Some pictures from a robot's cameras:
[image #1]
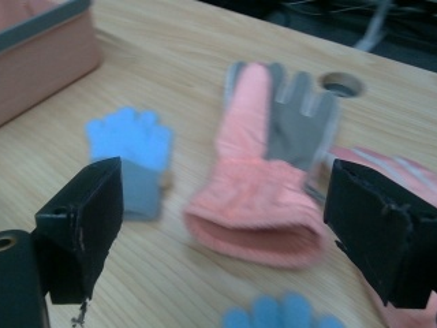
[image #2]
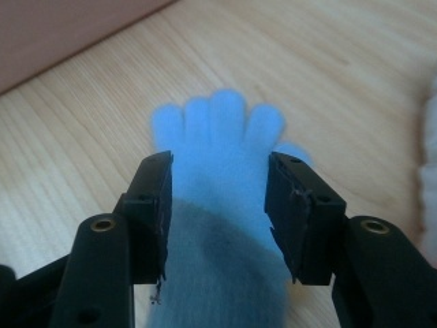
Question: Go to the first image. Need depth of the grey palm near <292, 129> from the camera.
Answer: ~260 millimetres

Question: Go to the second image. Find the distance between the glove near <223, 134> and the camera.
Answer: ~163 millimetres

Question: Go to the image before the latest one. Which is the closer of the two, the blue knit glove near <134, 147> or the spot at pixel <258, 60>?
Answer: the blue knit glove near <134, 147>

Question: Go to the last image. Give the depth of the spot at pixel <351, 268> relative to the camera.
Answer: ~62 millimetres

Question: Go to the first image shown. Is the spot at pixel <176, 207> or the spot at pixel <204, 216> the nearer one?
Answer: the spot at pixel <204, 216>

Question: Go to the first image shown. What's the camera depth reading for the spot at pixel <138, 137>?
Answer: ~291 millimetres

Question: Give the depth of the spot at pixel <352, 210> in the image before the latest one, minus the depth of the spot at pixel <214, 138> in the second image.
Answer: -75 millimetres

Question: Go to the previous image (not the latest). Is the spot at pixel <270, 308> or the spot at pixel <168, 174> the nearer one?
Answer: the spot at pixel <270, 308>

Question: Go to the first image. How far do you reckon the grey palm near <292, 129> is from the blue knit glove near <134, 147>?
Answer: ~147 millimetres

